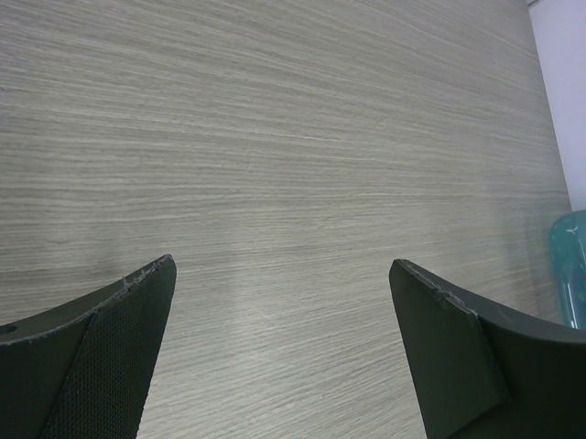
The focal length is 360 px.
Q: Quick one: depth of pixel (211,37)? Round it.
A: 28 cm
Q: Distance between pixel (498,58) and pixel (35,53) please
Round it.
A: 62 cm
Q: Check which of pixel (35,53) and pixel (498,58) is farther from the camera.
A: pixel (498,58)
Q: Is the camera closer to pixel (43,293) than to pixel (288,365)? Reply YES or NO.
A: YES
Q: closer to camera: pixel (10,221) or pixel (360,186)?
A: pixel (10,221)
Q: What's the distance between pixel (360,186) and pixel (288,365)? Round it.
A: 17 cm
